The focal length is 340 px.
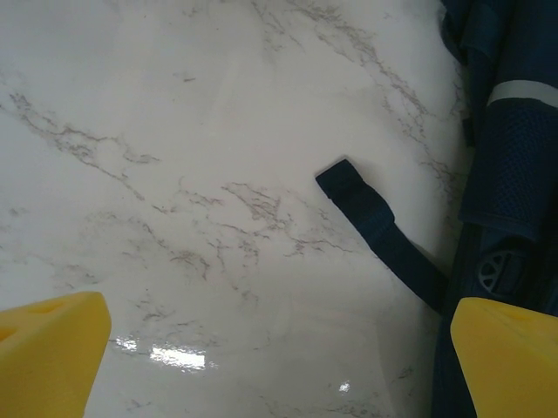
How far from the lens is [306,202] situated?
228 mm

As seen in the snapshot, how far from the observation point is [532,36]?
196mm

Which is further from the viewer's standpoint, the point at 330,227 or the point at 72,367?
the point at 330,227

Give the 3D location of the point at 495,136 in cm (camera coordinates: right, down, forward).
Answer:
(13.0, -4.3, 20.0)

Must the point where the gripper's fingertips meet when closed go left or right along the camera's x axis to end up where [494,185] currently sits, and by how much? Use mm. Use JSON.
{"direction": "right", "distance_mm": 126}

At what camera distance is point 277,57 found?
212mm

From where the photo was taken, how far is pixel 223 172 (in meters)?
0.213

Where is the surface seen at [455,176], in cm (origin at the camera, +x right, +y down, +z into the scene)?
(13.3, -2.4, 25.2)

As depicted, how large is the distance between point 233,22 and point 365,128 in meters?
0.107

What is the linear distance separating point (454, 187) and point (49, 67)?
27.3 cm

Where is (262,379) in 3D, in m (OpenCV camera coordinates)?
(-0.009, 0.119, 0.237)

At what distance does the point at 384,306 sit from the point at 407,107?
0.144m

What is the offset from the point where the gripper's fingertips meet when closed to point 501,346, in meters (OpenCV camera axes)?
(0.048, -0.004, -0.019)

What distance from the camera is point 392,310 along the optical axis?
0.255 metres

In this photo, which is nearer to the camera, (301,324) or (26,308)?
(26,308)

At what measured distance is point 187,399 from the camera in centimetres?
22.6

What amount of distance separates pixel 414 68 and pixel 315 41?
0.241 ft

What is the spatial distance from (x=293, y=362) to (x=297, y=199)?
0.116 meters

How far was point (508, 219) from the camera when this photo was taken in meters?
0.196

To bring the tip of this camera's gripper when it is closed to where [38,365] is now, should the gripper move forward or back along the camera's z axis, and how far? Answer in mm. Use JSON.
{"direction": "back", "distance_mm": 24}

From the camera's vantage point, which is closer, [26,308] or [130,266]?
[26,308]

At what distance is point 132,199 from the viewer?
203mm

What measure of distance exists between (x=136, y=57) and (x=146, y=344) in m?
0.174

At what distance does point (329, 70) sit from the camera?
0.723 ft

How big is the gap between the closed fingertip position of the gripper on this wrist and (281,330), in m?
0.151
